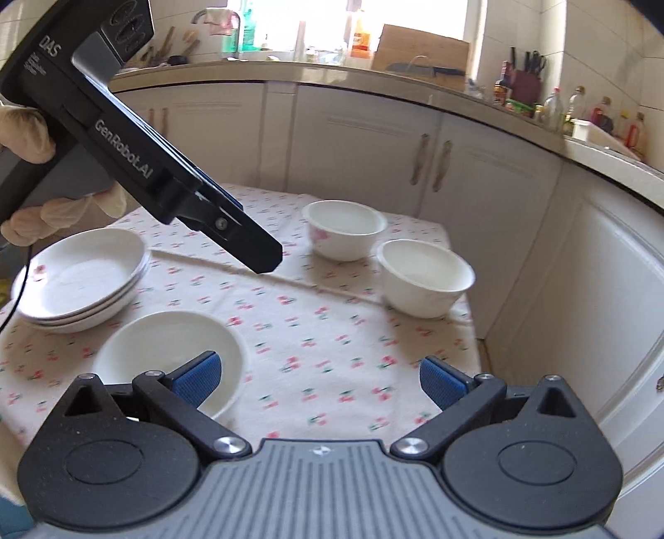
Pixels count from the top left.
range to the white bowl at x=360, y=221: 44 centimeters
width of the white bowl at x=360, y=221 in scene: 10 centimeters
